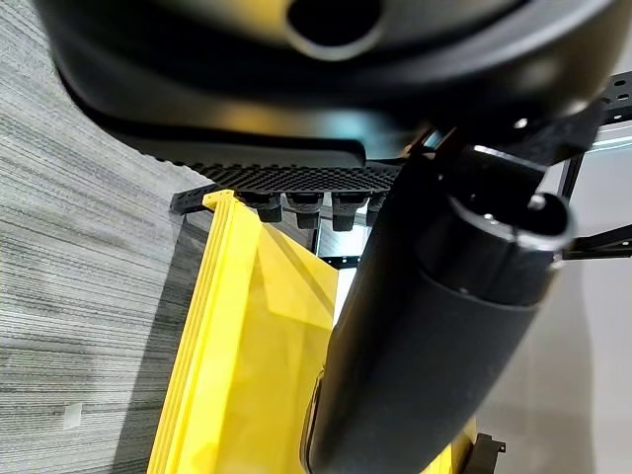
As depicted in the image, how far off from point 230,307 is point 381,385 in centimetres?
52.7

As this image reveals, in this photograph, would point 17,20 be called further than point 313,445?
Yes

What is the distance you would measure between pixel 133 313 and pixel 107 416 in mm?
190

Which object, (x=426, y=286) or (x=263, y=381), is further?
(x=263, y=381)

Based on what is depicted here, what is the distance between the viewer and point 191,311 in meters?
0.527

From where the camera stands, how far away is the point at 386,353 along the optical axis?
63 millimetres

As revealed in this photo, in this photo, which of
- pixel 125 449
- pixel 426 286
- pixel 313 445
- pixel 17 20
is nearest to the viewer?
pixel 426 286

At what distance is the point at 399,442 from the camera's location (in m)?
0.075

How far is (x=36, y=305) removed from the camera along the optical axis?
0.477m

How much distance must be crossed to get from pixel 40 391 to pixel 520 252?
69.8 cm

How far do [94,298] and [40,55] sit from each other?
1.361 feet

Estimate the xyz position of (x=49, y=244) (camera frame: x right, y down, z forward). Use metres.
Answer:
(-0.459, -0.012, 0.491)

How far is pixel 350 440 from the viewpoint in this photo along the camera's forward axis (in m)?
0.077

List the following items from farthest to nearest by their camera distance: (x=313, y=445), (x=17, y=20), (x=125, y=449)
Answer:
(x=125, y=449), (x=17, y=20), (x=313, y=445)

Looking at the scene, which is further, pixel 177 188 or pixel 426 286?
pixel 177 188

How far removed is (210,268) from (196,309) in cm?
7.5

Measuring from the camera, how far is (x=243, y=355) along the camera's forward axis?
568mm

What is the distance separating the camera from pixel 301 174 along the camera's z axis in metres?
0.084

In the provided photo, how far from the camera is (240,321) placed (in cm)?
56.8

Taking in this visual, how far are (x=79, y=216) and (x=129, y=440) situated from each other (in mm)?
442

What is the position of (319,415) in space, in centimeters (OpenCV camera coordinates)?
(-0.3, 4.6, 8.4)

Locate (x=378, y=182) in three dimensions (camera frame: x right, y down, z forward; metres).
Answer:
(0.016, -0.022, 0.093)

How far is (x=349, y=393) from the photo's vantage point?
0.072 metres
